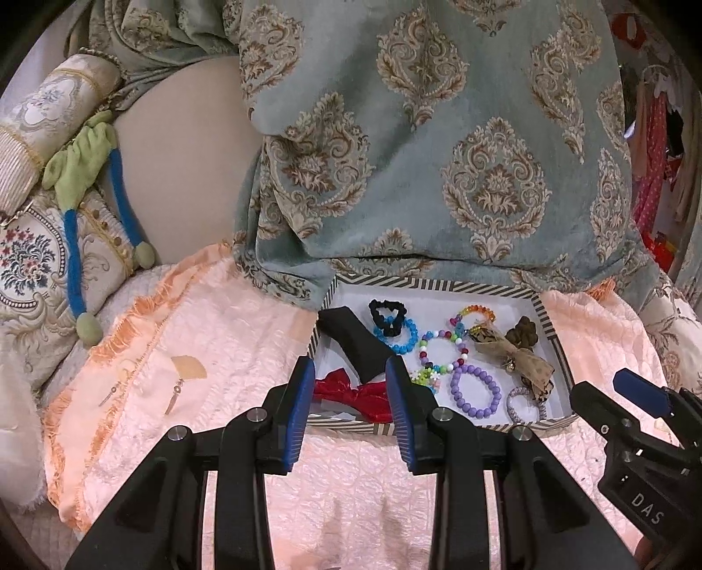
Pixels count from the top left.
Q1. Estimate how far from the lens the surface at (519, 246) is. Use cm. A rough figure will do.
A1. 40 centimeters

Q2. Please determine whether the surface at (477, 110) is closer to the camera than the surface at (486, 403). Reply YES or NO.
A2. NO

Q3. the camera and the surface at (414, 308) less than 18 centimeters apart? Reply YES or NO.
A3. NO

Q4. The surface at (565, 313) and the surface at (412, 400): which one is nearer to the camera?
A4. the surface at (412, 400)

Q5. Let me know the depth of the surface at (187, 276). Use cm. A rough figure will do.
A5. 48 centimeters

